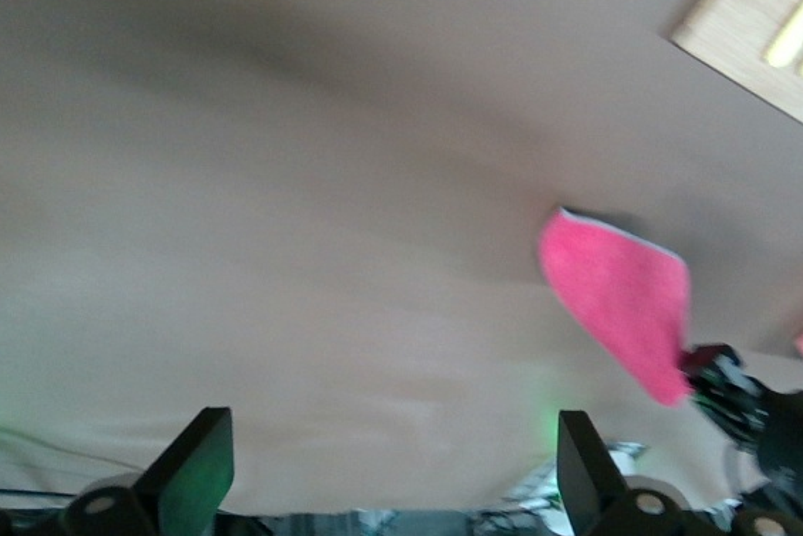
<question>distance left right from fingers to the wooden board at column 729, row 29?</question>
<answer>right: 257 mm</answer>
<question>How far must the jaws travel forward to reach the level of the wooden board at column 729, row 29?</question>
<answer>approx. 308 mm</answer>
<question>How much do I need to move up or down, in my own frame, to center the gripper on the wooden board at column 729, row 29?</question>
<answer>up: 188 mm</answer>
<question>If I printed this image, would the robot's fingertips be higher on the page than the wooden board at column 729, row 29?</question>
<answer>no</answer>
